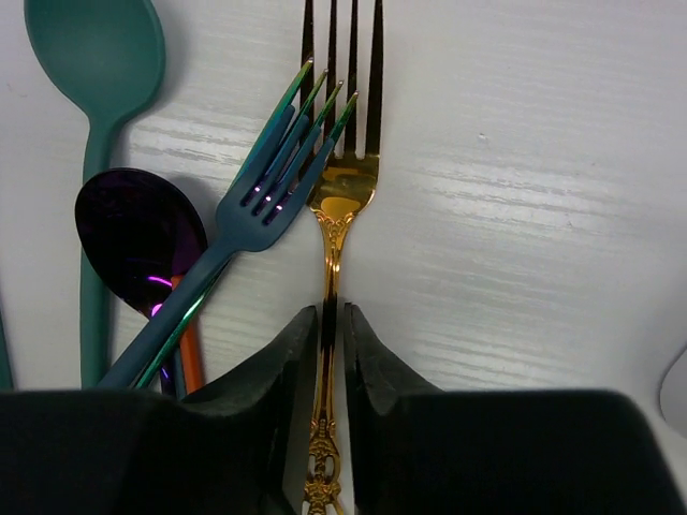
Prompt: is the purple spoon seen at (133, 231) over 3 inches wide
(yes/no)
Response: no

Prompt: How long would a straight line from the orange handle seen at (190, 354) to the blue fork seen at (263, 209) be, in inches? Leave out the unit.
Response: 2.3

Prompt: The gold fork seen at (341, 181) to the teal spoon seen at (97, 54), how far, in inches? Leave out the unit.
Response: 3.4

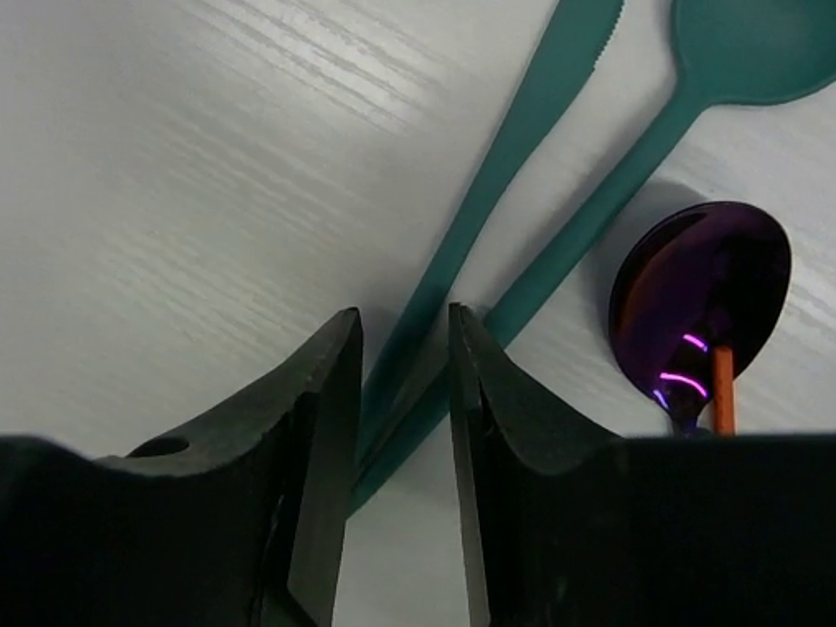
Prompt: How long would a straight line from the teal knife seen at (548, 66) to the teal spoon seen at (754, 17) be, in inches? Leave out the unit.
Response: 1.7

Prompt: The orange handle seen at (723, 388) to the purple spoon seen at (699, 297), how far, in inches? Leave out the unit.
Response: 1.0

